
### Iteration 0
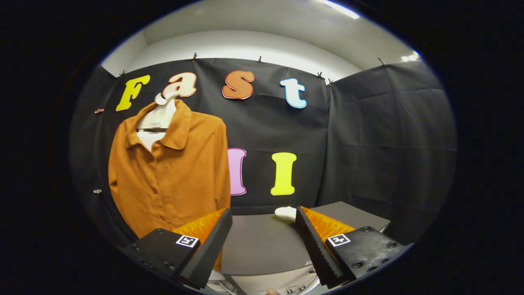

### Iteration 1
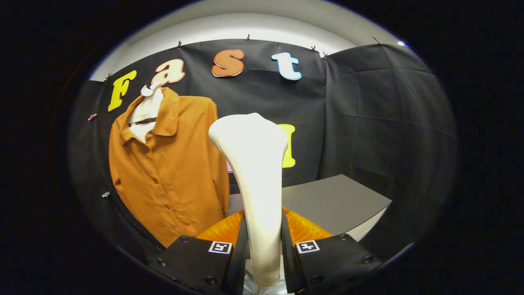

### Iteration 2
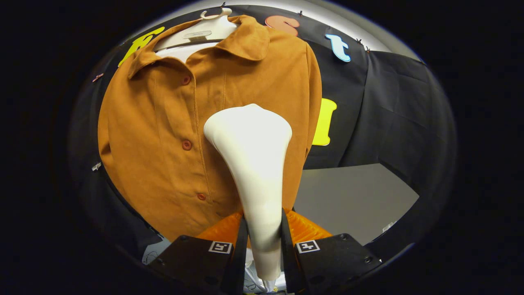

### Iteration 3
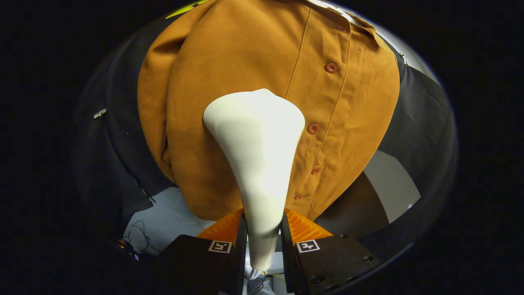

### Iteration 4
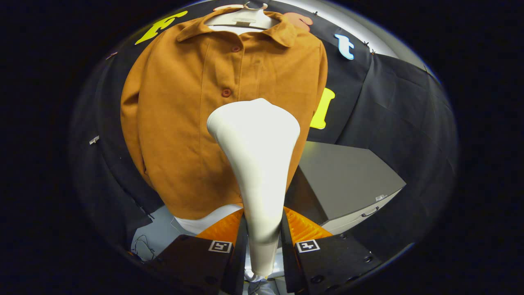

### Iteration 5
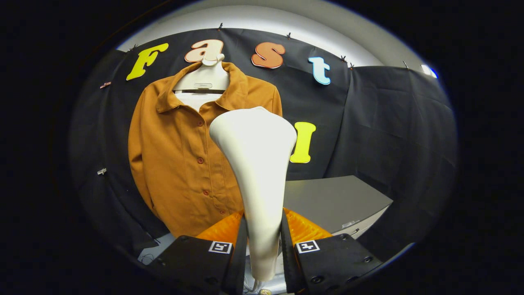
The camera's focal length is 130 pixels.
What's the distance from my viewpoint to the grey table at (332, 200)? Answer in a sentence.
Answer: It's roughly 40.0 centimetres from the lens.
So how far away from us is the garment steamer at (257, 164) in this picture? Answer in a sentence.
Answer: It's 11.0 centimetres away.
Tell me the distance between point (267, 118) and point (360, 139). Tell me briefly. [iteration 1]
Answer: Somewhere around 66.9 centimetres.
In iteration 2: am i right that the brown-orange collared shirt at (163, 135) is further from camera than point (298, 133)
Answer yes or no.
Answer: No.
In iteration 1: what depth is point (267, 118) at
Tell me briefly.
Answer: Roughly 80.3 centimetres from the viewpoint.
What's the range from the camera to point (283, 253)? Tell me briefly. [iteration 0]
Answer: Looks like 24.2 centimetres.
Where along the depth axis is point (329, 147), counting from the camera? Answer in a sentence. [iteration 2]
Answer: It's about 85.4 centimetres away.
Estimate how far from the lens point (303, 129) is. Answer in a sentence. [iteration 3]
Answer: Point (303, 129) sits about 15.0 centimetres away.
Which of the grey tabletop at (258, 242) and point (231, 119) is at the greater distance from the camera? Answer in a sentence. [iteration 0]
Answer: The more distant is point (231, 119).
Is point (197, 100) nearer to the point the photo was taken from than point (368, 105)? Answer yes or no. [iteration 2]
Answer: Yes.
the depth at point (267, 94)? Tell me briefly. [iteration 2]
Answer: Around 16.4 centimetres.
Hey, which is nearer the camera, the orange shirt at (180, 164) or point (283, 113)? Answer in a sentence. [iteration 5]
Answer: I'd say the orange shirt at (180, 164).
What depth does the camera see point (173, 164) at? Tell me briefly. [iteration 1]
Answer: Somewhere near 29.0 centimetres.
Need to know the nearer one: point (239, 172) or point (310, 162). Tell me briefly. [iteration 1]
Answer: Point (239, 172), it seems.
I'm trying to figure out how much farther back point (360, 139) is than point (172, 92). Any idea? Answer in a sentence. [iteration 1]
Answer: Point (360, 139) is 48.0 centimetres farther back.
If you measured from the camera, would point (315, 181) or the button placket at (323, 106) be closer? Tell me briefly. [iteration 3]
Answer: The button placket at (323, 106).
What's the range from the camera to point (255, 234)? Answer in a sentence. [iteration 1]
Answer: That's 9.9 centimetres.
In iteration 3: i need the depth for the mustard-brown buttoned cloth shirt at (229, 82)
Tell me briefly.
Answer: Maybe 10.6 centimetres.
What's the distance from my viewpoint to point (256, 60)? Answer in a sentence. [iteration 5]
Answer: It's about 61.1 centimetres away.
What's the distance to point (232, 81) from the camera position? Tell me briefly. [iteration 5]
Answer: Roughly 25.9 centimetres.
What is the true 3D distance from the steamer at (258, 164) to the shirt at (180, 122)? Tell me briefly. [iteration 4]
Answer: Approximately 17.1 centimetres.
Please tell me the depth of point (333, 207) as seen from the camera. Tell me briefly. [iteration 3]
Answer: 28.6 centimetres, roughly.
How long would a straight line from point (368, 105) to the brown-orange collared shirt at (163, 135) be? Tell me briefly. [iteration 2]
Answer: Close to 111.6 centimetres.
